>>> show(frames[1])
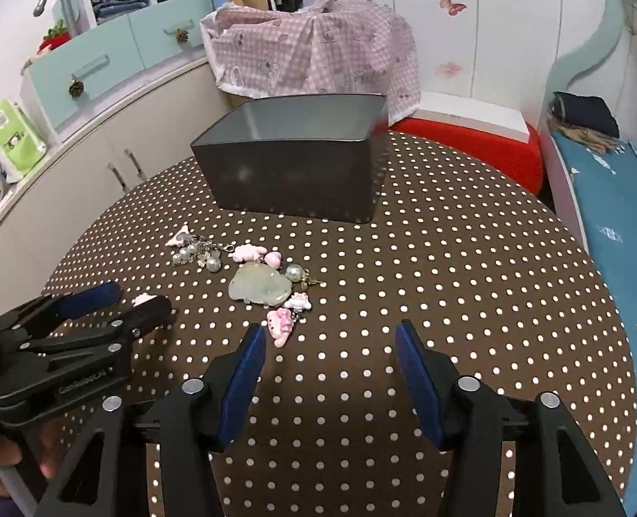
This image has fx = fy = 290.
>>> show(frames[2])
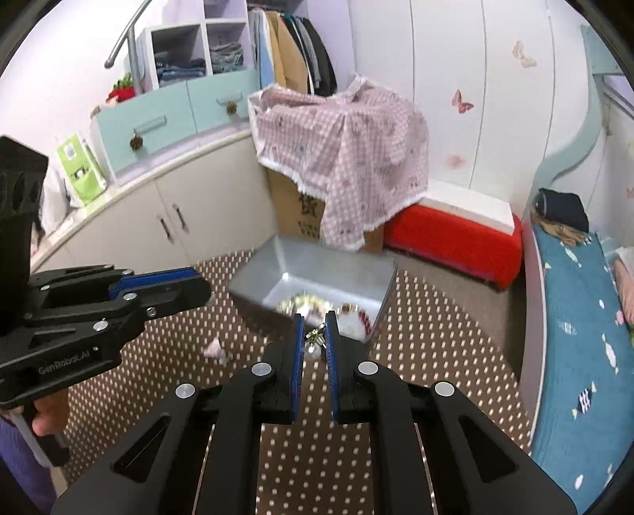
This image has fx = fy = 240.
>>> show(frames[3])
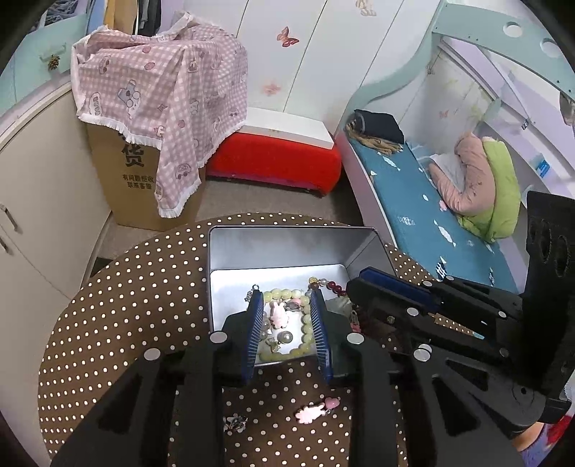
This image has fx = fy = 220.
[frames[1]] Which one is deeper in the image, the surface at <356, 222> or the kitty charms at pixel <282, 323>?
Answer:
The surface at <356, 222>
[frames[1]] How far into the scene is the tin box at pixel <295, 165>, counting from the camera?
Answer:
Around 7.4 in
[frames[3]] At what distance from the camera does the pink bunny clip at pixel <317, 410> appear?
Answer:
Around 5.6 in
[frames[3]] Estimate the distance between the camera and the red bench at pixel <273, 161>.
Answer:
Around 46.2 in
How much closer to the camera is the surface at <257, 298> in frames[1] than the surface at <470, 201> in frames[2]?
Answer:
34.8 in
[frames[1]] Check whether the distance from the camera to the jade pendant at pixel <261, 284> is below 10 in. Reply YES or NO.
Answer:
YES
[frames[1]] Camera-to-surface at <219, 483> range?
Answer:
Around 4.3 in
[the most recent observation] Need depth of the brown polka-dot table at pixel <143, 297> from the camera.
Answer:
Around 6.5 in
